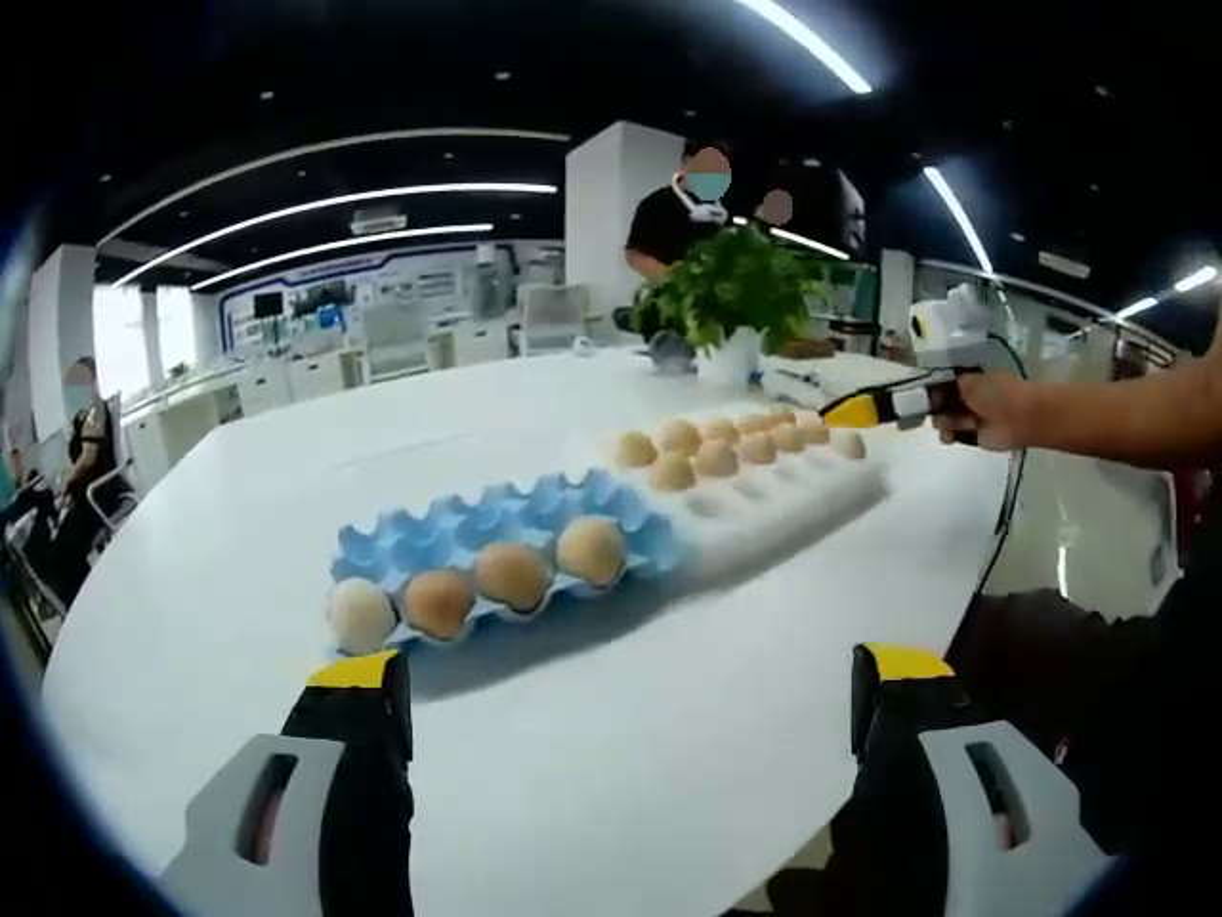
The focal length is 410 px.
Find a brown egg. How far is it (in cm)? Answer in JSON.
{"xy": [510, 572], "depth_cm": 21.0}
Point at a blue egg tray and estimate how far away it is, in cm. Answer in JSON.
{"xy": [405, 545], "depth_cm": 25.1}
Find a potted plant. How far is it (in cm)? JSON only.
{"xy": [736, 295], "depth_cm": 67.7}
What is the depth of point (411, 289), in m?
5.290
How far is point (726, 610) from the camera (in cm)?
24.9
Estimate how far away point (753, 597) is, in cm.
25.8
